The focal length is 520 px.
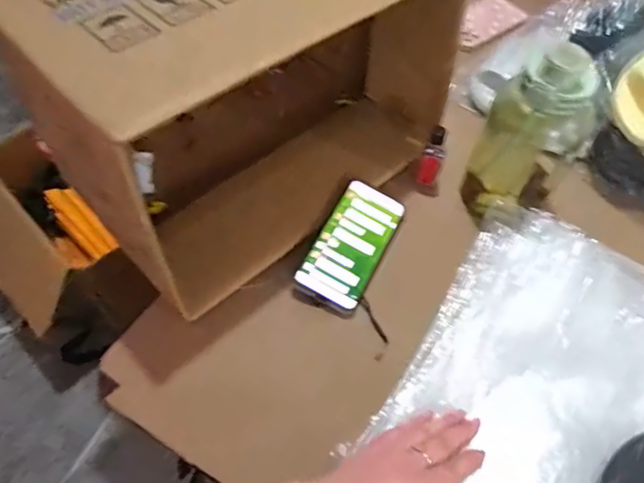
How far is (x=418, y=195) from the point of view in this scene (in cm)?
65.5

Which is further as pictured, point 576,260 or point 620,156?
point 620,156

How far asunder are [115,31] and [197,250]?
23.4 centimetres

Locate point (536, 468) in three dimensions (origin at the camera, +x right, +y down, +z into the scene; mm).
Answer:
(202, 213, 473)

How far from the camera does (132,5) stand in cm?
46.3

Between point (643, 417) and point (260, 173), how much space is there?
498 millimetres

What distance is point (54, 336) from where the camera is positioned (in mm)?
1292

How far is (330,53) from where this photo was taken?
25.09 inches

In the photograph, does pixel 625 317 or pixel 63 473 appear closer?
pixel 625 317

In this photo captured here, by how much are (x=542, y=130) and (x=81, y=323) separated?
1.159 m

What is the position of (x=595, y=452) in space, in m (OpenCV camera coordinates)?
(0.264, 0.203, 0.483)

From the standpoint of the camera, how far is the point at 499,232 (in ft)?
1.809

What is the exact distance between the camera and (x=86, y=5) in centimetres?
48.4

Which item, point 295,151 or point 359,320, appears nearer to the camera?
point 359,320

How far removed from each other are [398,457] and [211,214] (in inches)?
13.16

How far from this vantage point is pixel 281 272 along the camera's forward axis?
602 mm

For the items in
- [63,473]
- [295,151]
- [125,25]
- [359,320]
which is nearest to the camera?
[125,25]

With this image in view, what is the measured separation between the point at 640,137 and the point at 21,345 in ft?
4.448

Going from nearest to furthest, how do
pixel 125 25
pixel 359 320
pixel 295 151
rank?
pixel 125 25 < pixel 359 320 < pixel 295 151

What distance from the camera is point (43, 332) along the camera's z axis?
128.2 centimetres

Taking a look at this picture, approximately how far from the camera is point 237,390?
537mm

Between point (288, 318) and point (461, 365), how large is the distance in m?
0.189

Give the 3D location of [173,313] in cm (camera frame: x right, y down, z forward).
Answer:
(-15.2, 7.4, 54.6)
